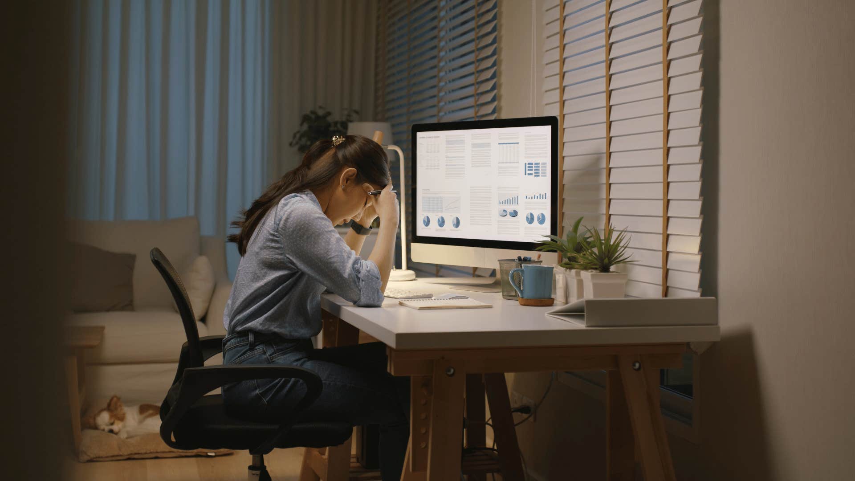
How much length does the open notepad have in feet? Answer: 0.8 ft
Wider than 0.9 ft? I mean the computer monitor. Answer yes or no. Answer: Yes
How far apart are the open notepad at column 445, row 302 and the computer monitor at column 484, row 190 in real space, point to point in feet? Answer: 1.7 ft
